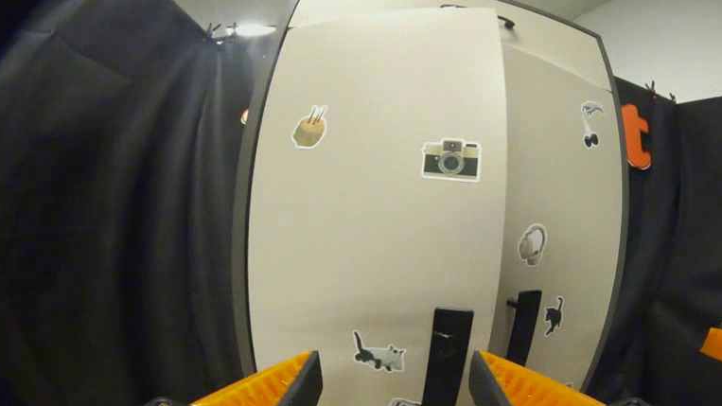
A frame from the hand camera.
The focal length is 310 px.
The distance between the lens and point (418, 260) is 244 millimeters.
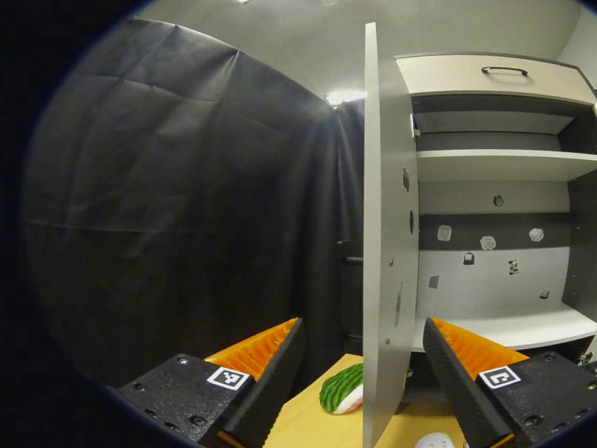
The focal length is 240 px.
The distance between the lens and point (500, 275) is 438 millimeters.
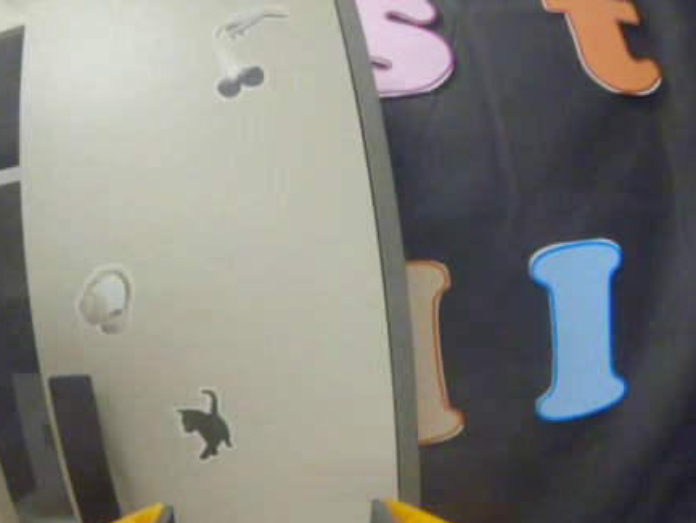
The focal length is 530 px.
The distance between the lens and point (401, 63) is 823 millimeters.
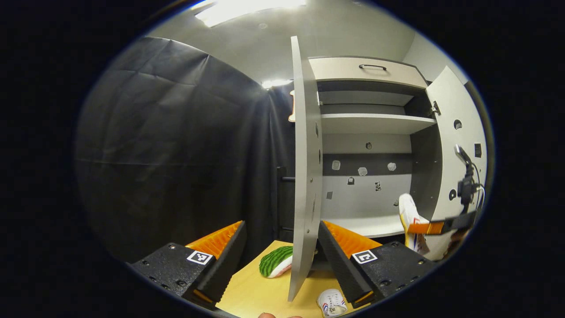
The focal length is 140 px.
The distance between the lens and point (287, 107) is 1014 millimeters.
